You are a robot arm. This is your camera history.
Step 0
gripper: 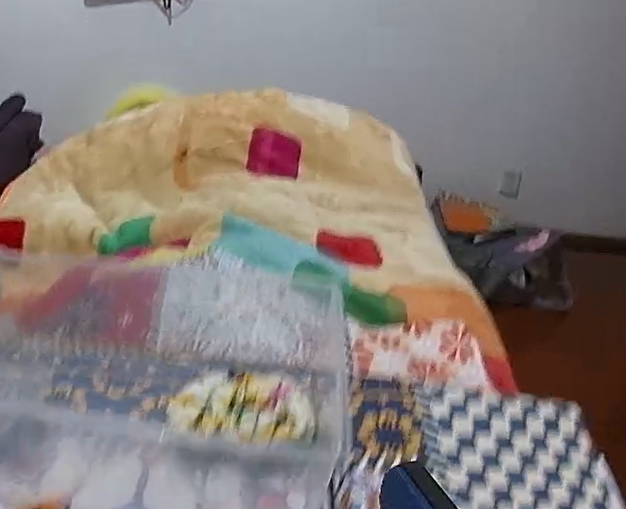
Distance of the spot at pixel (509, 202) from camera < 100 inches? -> yes
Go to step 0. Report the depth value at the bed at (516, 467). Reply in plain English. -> The depth of the bed at (516, 467) is 11.8 inches.
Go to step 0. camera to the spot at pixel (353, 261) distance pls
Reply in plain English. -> Seen from the camera, the spot at pixel (353, 261) lies at a depth of 25.8 inches.
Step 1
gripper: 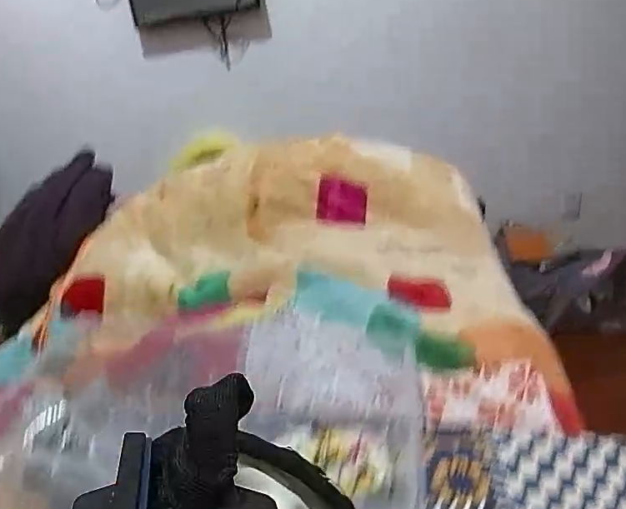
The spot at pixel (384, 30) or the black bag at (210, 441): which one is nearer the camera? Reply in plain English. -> From the camera's viewpoint, the closer of the spot at pixel (384, 30) and the black bag at (210, 441) is the black bag at (210, 441).
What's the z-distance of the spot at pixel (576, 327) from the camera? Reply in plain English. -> The estimated depth of the spot at pixel (576, 327) from the camera is 57.2 inches.
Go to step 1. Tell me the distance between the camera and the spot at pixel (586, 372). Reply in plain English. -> By my estimate, the spot at pixel (586, 372) is 51.3 inches from the camera.
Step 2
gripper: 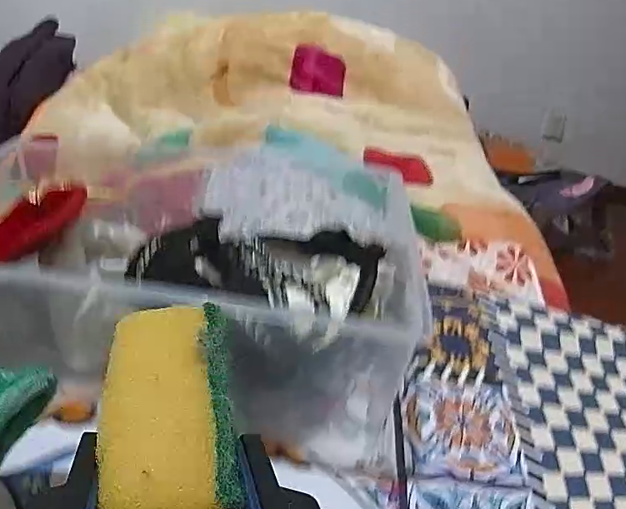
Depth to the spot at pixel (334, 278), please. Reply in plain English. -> The spot at pixel (334, 278) is at a depth of 10.6 inches.
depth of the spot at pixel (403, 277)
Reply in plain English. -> The spot at pixel (403, 277) is at a depth of 8.7 inches.
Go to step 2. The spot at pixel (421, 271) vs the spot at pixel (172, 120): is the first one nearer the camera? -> yes
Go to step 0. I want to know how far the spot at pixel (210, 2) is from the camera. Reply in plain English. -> The camera sees the spot at pixel (210, 2) at a depth of 57.5 inches.
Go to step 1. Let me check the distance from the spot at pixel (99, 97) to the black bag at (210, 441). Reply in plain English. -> The Euclidean distance from the spot at pixel (99, 97) to the black bag at (210, 441) measures 69.0 inches.
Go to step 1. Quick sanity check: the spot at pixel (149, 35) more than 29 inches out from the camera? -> yes
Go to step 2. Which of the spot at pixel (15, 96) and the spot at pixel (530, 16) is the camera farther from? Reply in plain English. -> Checking the spot at pixel (15, 96) against the spot at pixel (530, 16), the farther from the camera turns out to be the spot at pixel (530, 16).
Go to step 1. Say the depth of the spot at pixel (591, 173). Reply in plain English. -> The spot at pixel (591, 173) appears at a camera distance of 67.4 inches.
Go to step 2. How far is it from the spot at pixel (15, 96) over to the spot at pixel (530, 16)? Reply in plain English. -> The distance of the spot at pixel (15, 96) from the spot at pixel (530, 16) is about 60.8 inches.
